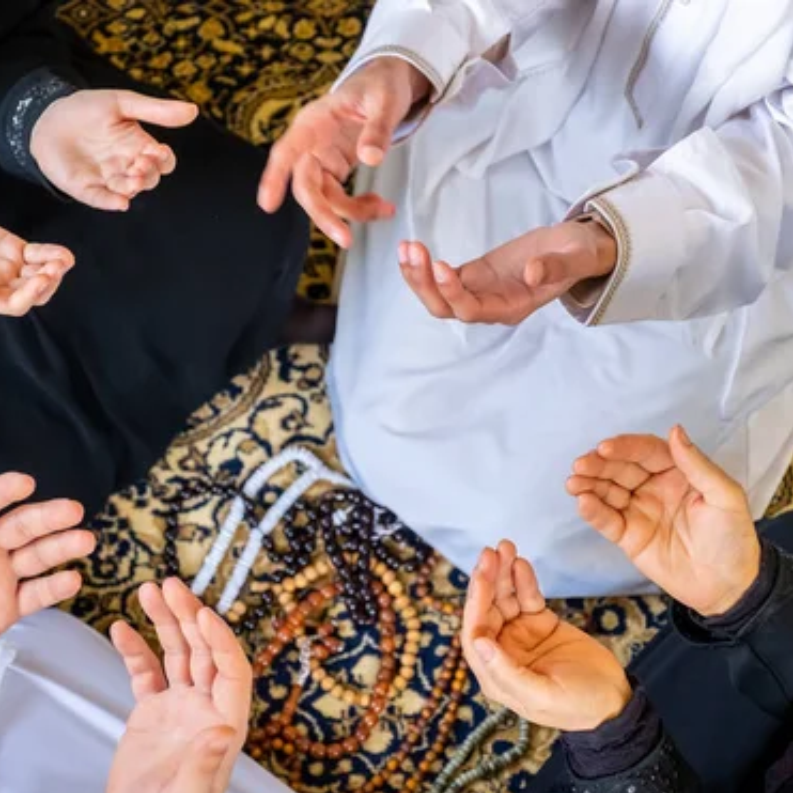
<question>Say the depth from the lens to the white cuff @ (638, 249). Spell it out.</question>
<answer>one hundred forty-six centimetres</answer>
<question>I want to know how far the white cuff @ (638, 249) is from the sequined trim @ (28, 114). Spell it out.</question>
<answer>sixty-one centimetres</answer>
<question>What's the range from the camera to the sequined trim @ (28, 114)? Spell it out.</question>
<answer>one hundred sixty-eight centimetres</answer>
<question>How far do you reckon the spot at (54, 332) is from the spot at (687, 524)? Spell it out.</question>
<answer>sixty-seven centimetres</answer>
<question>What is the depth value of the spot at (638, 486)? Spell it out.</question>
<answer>one hundred forty-eight centimetres</answer>
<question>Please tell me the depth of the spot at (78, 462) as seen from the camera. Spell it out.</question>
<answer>one hundred eighty centimetres</answer>
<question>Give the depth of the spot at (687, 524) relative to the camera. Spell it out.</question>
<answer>one hundred forty-five centimetres</answer>
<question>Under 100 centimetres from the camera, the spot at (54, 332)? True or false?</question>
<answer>false</answer>
